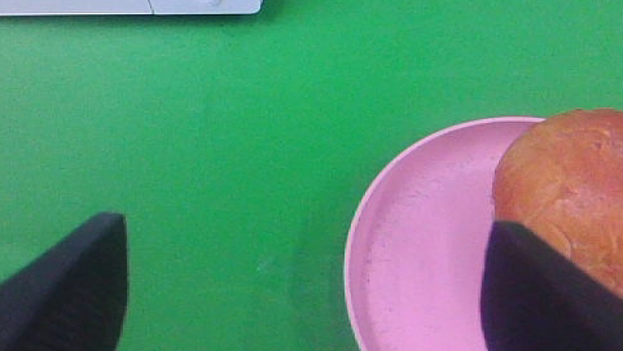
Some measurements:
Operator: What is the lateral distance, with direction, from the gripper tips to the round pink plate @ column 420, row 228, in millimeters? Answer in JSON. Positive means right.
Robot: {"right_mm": 71}
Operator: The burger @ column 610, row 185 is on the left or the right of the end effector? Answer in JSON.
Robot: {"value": "right"}
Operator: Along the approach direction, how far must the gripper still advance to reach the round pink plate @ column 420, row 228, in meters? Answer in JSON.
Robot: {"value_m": 0.231}
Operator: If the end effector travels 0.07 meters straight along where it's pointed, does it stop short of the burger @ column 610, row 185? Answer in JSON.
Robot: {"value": true}
